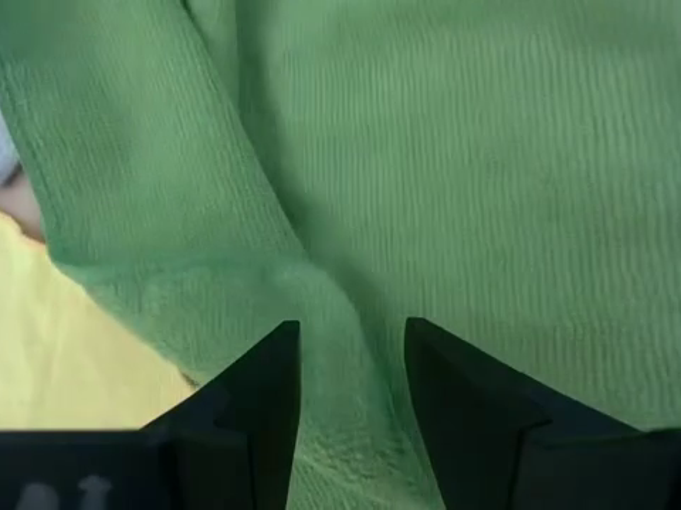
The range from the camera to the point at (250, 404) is 6 centimetres.
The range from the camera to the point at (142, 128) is 16 centimetres.
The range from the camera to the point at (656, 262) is 11 centimetres.
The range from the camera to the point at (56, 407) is 23 centimetres.
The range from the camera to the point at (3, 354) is 26 centimetres.
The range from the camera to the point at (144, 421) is 19 centimetres.
